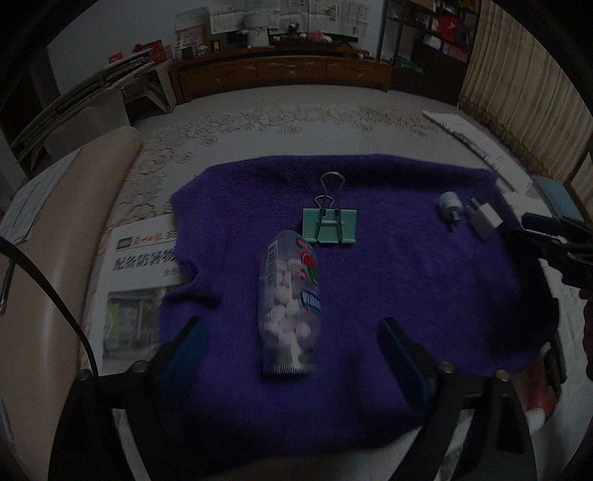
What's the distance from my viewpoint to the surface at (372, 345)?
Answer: approximately 13.3 cm
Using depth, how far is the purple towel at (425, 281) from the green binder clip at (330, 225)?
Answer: approximately 8.7 cm
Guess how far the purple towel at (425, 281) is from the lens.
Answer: approximately 15.5 cm
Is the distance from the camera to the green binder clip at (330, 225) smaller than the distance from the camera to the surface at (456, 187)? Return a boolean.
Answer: true
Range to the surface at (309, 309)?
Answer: approximately 11.8 cm
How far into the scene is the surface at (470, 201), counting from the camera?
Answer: approximately 20.2 cm
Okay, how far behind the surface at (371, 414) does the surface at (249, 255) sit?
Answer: approximately 5.8 cm
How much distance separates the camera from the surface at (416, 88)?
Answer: approximately 152.9 cm
